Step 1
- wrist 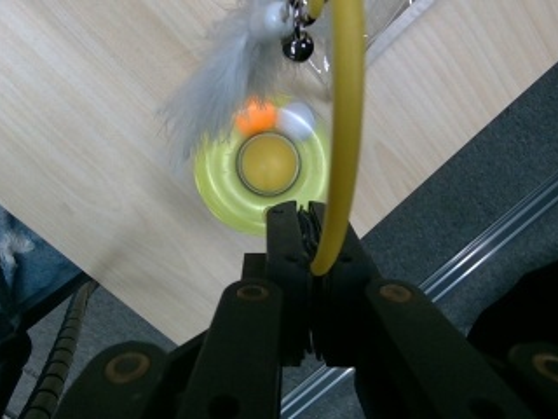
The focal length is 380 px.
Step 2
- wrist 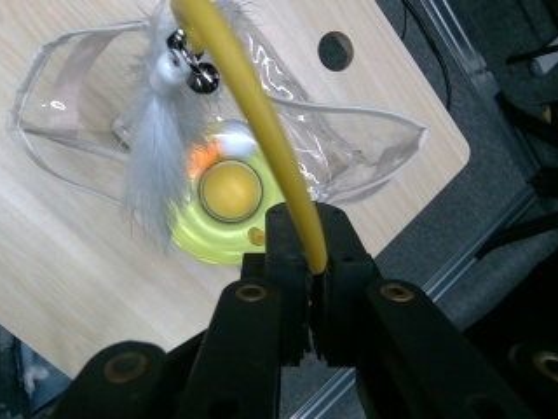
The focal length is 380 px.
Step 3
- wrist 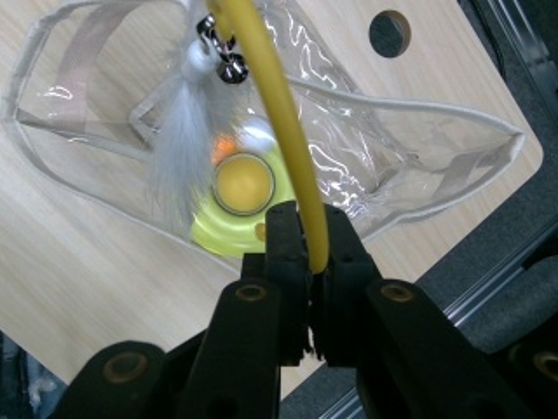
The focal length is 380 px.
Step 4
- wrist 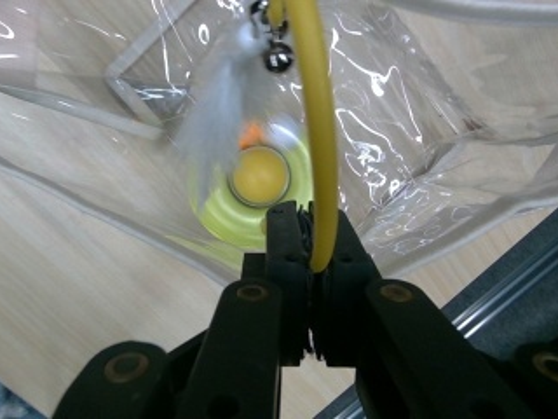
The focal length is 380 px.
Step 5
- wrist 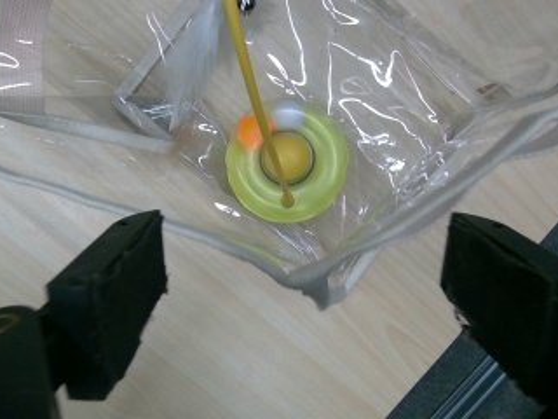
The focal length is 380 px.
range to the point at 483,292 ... 82 millimeters.
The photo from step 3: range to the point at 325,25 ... 394 millimeters.
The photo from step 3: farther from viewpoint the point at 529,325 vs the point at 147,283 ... The point at 529,325.
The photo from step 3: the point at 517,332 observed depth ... 1325 millimeters.
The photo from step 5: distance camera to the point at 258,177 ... 271 millimeters.
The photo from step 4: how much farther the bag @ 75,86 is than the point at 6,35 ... 76 millimeters.
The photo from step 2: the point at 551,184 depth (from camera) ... 1362 millimeters.
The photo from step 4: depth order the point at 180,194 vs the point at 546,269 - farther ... The point at 546,269.
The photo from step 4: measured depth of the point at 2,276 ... 299 millimeters.
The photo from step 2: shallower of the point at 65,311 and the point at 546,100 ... The point at 65,311.
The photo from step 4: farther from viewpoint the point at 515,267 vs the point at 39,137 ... The point at 515,267.
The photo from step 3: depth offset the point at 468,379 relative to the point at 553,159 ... -1190 millimeters.
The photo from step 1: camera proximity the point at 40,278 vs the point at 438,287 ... The point at 40,278.
